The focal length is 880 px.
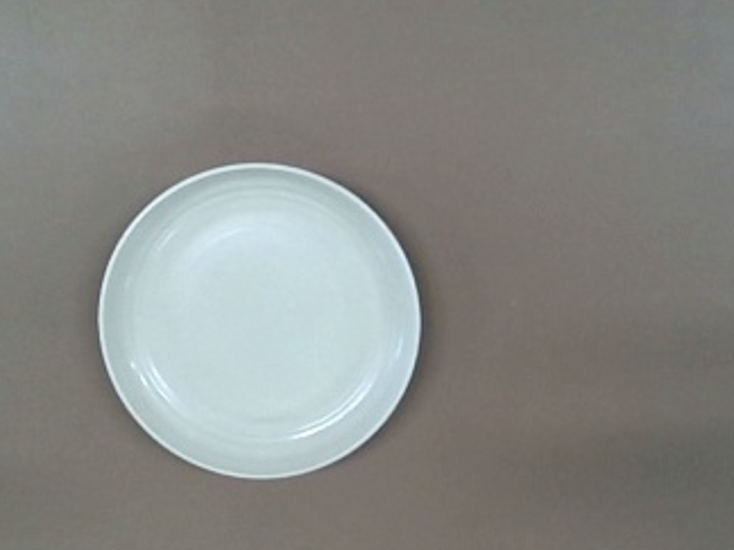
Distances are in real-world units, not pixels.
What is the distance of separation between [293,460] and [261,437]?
2.5cm

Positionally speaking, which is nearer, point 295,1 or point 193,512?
point 295,1

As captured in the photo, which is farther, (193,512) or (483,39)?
(193,512)

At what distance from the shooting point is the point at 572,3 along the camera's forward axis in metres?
0.537

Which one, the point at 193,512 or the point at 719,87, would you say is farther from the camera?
the point at 193,512

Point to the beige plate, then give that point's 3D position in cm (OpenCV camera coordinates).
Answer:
(261, 320), at (-6.7, 2.9, 55.8)

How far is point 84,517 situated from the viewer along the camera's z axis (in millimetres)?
581

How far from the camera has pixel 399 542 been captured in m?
0.582

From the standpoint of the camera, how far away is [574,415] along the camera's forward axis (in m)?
0.571

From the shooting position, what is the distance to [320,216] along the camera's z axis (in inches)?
21.39

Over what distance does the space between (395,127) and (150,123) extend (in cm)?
15.3

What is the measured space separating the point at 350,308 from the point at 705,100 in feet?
0.831

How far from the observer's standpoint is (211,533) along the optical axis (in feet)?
1.911

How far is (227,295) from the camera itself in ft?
1.822

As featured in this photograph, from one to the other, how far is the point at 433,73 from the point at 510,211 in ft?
0.321

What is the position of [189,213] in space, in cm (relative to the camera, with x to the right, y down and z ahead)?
(-11.1, -3.8, 54.3)

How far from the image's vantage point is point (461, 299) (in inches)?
22.08

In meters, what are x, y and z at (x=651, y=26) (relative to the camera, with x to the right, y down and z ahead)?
(0.172, -0.151, 0.539)
